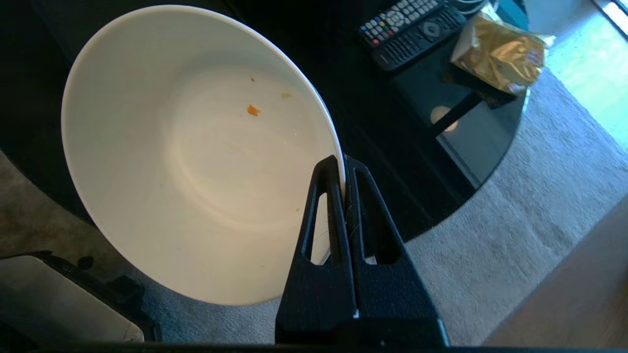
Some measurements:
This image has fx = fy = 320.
Find the distance between the spot at 473,104 and the camera. Answer in millimeters.
Roughly 525 millimetres
Find the distance between the spot at 535,229 and the camera. Answer in millimeters.
Roughly 963 millimetres
Find the distance between the spot at 525,172 and the camera. Answer in millimeters.
Roughly 1012 millimetres
Find the distance between the spot at 568,273 and the camera. Answer in millimeters.
Roughly 951 millimetres
Find the distance between the spot at 562,323 and the camera. Answer in millimeters.
Roughly 914 millimetres
